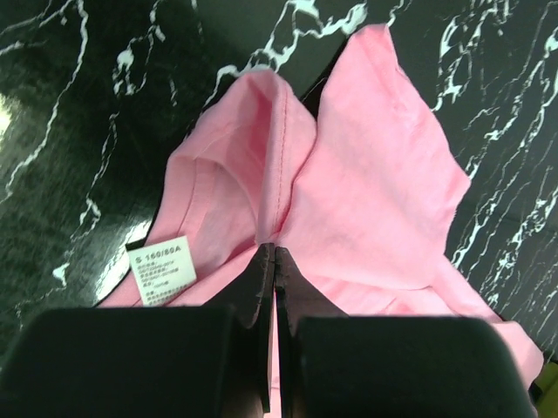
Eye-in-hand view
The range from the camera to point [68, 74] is 0.140m.
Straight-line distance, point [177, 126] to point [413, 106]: 0.166m.
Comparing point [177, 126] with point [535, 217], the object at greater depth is point [535, 217].
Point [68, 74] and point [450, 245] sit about 0.332m from each other.
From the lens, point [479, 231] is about 0.353m away.
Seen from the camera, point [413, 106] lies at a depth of 0.240m.
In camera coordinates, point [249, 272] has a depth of 0.110m.
